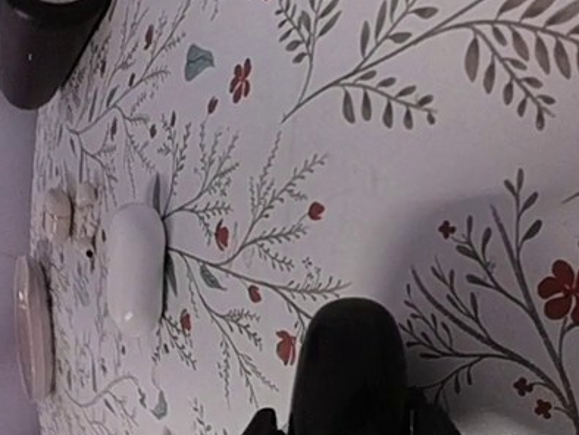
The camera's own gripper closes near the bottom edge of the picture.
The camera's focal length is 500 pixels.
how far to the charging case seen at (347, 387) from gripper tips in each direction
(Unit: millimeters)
left by 0, then up by 18, then back by 4

